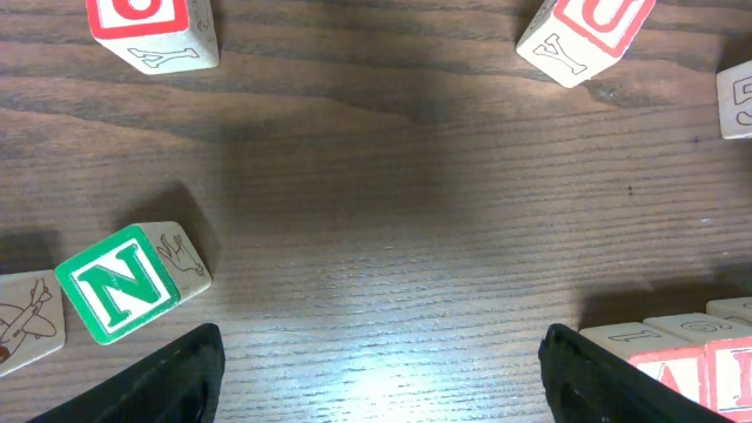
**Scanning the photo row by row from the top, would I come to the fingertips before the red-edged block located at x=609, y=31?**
no

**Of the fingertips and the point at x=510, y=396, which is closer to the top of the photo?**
the fingertips

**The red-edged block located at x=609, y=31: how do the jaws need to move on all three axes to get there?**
right 82 millimeters, up 71 millimeters, forward 77 millimeters

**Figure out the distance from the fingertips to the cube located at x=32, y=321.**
approx. 124 millimeters

